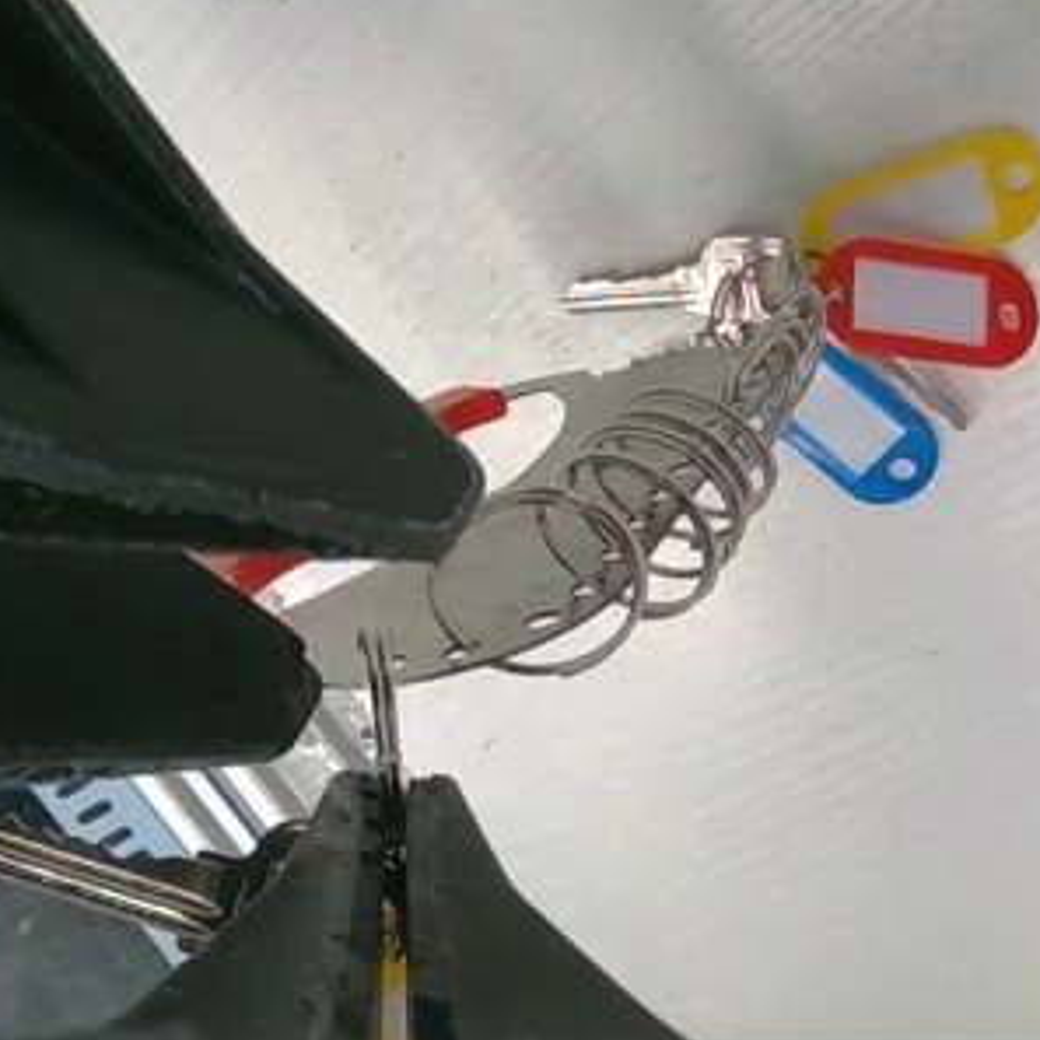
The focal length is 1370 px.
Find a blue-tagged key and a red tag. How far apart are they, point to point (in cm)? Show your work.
Blue-tagged key: pixel (863, 432), depth: about 29.6 cm
Red tag: pixel (901, 295), depth: about 28.0 cm
Gap in the image plane: about 2.6 cm
Depth gap = 29.6 - 28.0 = 1.6 cm
Straight-line distance = sqrt(gap in the image plane^2 + depth gap^2) = sqrt(2.6^2 + 1.6^2) = 3.1 cm
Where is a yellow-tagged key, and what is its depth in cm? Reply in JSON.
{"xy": [978, 187], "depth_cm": 26.8}
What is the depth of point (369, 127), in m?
0.307
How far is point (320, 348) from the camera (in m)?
0.110
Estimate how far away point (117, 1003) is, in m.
0.474
